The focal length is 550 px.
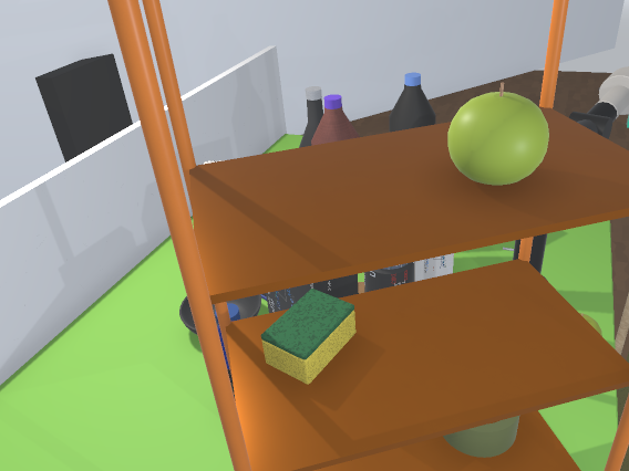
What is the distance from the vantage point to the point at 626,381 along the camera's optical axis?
1.670ft

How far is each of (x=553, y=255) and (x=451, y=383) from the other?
0.59 metres

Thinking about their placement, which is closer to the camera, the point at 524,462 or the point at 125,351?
the point at 524,462

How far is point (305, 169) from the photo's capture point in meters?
0.49

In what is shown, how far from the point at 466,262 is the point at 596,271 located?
223mm

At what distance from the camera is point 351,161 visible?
49.8 cm

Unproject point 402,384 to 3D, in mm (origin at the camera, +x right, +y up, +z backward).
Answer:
(85, -144, -530)

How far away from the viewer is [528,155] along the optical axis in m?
0.40

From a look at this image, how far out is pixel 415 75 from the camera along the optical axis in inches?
39.03

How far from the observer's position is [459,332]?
1.910 feet

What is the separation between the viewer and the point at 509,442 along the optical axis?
26.64 inches

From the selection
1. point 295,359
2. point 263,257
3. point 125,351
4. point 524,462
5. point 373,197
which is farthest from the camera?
point 125,351

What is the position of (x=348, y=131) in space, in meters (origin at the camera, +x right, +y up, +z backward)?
(0.058, 0.181, -0.940)

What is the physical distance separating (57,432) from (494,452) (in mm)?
590

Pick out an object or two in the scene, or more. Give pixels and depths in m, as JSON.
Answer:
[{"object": "sponge", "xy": [309, 335], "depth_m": 0.540}]

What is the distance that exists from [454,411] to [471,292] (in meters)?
0.17

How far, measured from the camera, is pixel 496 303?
0.61m
